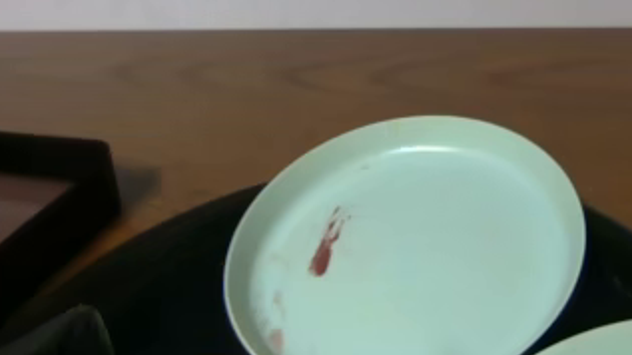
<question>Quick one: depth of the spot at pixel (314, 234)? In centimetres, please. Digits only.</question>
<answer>37.2</answer>
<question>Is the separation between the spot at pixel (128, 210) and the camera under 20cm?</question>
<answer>No.</answer>
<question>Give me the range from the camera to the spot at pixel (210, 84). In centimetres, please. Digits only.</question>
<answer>61.6</answer>
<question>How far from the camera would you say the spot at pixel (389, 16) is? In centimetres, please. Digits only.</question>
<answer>63.9</answer>
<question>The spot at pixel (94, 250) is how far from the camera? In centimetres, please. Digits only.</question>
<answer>43.8</answer>
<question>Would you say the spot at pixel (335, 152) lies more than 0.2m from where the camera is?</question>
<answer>Yes.</answer>
